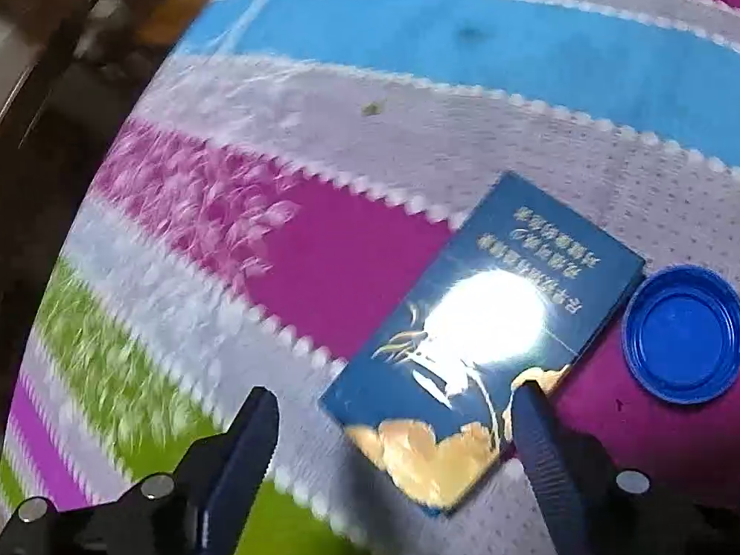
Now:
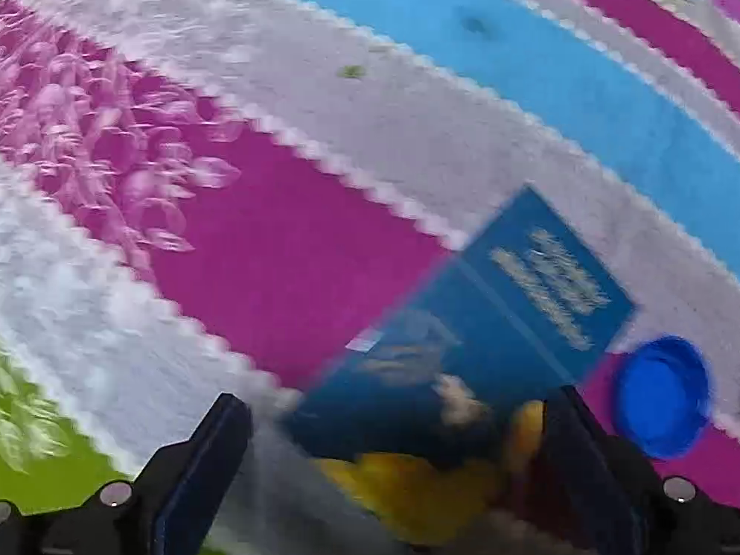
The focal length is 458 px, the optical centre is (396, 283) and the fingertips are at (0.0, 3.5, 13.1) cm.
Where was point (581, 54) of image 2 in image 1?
[570, 21]
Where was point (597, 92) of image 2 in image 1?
[588, 50]
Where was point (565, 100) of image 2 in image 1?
[554, 71]
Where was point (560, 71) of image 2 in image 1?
[548, 45]
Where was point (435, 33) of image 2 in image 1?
[434, 54]
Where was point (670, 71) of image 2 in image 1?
[675, 0]
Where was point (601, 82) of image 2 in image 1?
[593, 39]
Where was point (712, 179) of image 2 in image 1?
[739, 93]
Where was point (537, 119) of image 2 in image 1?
[523, 98]
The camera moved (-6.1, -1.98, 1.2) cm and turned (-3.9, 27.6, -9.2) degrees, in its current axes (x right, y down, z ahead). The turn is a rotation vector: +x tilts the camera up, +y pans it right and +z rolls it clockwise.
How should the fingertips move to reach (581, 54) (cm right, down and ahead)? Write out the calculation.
In image 1: (570, 21)
Lens distortion: significant, but it mostly cancels in the depth
Corrected for the turn = (570, 21) rotated by (3.9, -27.6, 9.2) degrees = (384, 14)
Parallax in x = 384 - 581 = -197 px
Pixels from centre = 384 - 396 = -12 px
Depth = (focal length × move right - pixels from centre × move ahead) / parallax = (458 × (-6.1) - (-12) × 1.2) / (-197) = (-2793.8 - (-14.4)) / (-197) = -2779.4 / (-197) = 14.1 cm
Right of the camera ≈ 6.7 cm
Down from the camera ≈ -8.3 cm
Offset = (right, down, depth) - fingertips = (6.7, -8.3, 14.1) - (0.0, 3.5, 13.1) = (6.7, -11.8, 1.0) cm
Is that point where the fingertips would close? no
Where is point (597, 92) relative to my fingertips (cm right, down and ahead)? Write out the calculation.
In image 1: (588, 50)
Lens distortion: significant, but it mostly cancels in the depth
Corrected for the turn = (588, 50) rotated by (3.9, -27.6, 9.2) degrees = (395, 48)
Parallax in x = 395 - 597 = -202 px
Pixels from centre = 395 - 396 = -1 px
Depth = (focal length × move right - pixels from centre × move ahead) / parallax = (458 × (-6.1) - (-1) × 1.2) / (-202) = (-2793.8 - (-1.2)) / (-202) = -2792.6 / (-202) = 13.8 cm
Right of the camera ≈ 7.0 cm
Down from the camera ≈ -6.7 cm
Offset = (right, down, depth) - fingertips = (7.0, -6.7, 13.8) - (0.0, 3.5, 13.1) = (7.0, -10.2, 0.7) cm
Is that point where the fingertips would close? no
